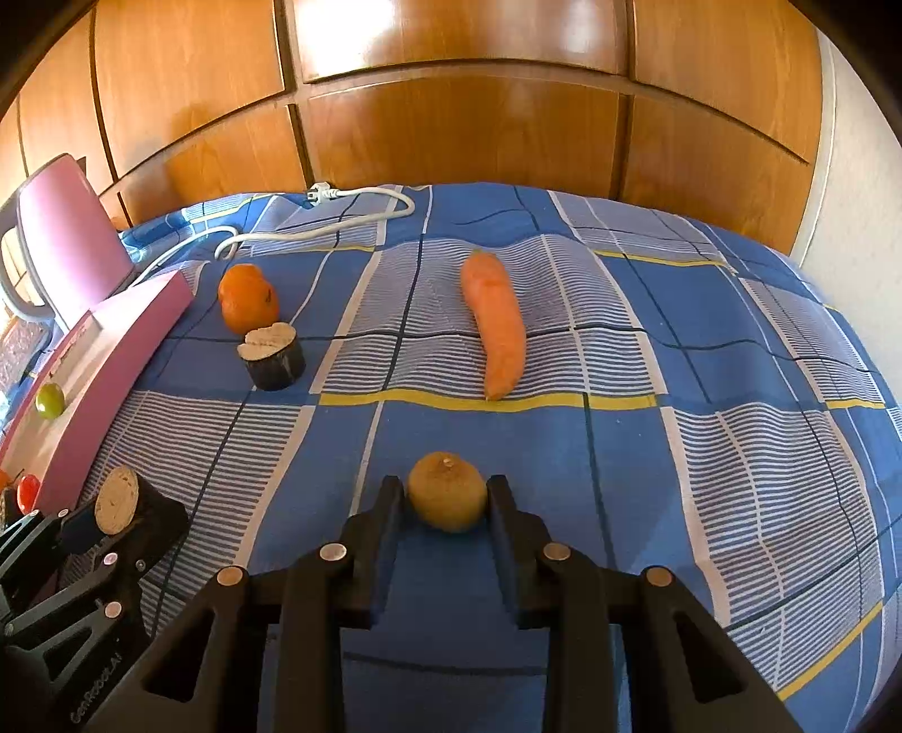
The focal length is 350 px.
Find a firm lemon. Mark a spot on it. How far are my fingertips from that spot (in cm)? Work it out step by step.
Where the fingertips would meet: at (445, 488), depth ~ 12.9 cm
Firm lemon: at (446, 492), depth ~ 10.9 cm
Forward = object depth - fingertip depth = 10.9 - 12.9 = -2.0 cm
Right of the fingertips ~ 0.0 cm
Down from the fingertips ~ -0.4 cm
Distance = sqrt(forward**2 + right**2 + down**2) = sqrt((-2.0)**2 + 0.0**2 + (-0.4)**2) = 2.0 cm
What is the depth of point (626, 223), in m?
0.285
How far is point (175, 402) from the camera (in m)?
0.164
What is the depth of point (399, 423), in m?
0.149
